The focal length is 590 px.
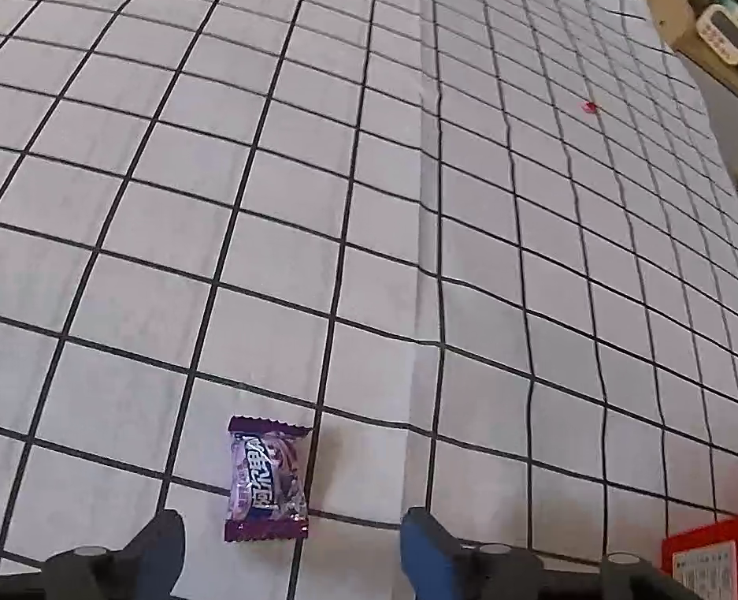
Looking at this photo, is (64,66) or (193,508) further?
(64,66)

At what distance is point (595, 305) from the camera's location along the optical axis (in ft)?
1.02

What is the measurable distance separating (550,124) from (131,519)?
0.35 metres

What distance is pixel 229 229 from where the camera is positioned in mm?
237

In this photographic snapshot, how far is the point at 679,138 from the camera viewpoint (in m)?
0.49

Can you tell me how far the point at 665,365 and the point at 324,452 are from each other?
8.73 inches

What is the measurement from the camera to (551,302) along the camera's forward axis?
0.30 metres

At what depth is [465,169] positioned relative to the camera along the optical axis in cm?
31.9

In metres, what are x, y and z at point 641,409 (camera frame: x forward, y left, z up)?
(0.289, -0.148, -0.054)

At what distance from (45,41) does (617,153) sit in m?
0.39

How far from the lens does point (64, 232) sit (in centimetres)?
20.7

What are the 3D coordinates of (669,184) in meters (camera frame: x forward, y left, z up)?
(0.428, -0.245, 0.099)

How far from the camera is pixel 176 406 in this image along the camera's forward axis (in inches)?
7.59

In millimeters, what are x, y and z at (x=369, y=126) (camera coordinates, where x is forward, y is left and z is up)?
(305, -2, 92)

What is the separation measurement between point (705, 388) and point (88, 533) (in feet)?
1.13

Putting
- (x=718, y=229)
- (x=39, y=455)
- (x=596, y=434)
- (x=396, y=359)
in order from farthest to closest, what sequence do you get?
(x=718, y=229)
(x=596, y=434)
(x=396, y=359)
(x=39, y=455)

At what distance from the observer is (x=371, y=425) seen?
220mm

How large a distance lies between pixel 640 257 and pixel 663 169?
0.13 m

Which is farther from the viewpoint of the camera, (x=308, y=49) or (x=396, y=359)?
(x=308, y=49)

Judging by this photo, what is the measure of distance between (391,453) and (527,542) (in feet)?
0.23

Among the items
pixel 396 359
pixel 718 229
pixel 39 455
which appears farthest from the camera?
pixel 718 229

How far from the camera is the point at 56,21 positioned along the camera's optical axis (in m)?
0.26

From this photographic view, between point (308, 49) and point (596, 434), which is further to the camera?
point (308, 49)
